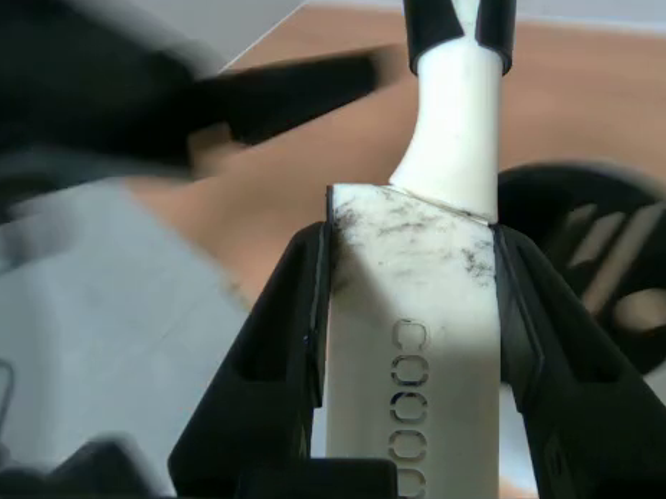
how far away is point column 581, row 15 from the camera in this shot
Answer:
602mm.
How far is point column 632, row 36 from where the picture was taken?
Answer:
578mm.
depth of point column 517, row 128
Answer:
564mm.
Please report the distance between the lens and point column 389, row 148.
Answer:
643mm.
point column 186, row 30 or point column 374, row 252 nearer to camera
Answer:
Point column 374, row 252.
